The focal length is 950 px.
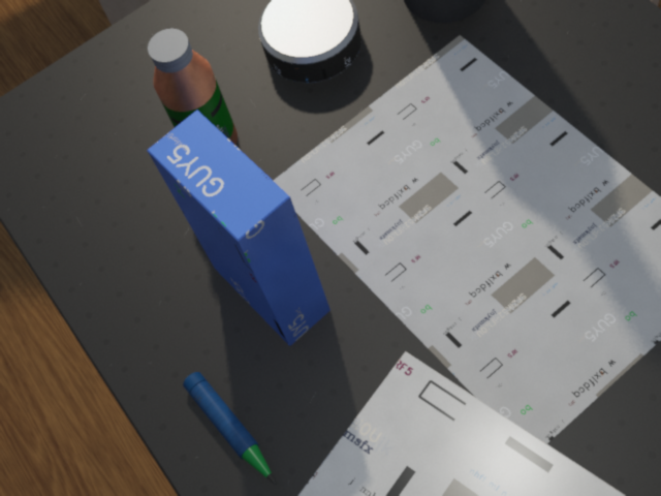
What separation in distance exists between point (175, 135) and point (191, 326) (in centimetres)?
18.6

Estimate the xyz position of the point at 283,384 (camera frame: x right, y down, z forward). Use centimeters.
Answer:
(-3.4, 10.0, 69.4)

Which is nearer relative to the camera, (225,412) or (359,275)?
(225,412)

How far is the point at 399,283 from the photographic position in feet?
2.353

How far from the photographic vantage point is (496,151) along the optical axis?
0.757 m

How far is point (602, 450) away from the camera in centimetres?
64.2

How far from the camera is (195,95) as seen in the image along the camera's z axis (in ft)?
2.335

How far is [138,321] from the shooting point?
73.3 centimetres

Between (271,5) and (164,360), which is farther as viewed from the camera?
(271,5)

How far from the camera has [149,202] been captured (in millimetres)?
781

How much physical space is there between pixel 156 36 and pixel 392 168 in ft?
0.689

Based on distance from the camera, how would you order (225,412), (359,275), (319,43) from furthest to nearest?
(319,43), (359,275), (225,412)

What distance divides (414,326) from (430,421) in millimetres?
109

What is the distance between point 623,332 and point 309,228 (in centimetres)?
24.7

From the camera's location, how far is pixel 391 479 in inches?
23.29

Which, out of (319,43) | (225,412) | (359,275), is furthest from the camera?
(319,43)

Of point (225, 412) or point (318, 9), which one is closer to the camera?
point (225, 412)

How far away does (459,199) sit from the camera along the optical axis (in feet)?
2.434

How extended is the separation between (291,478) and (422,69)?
35.6 cm

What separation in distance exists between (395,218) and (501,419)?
0.202m

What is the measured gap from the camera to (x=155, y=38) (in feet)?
2.274

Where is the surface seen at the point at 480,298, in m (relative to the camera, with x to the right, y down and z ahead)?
(0.111, 0.037, 0.703)

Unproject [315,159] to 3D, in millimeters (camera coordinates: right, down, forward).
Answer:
(-12, -72, 776)
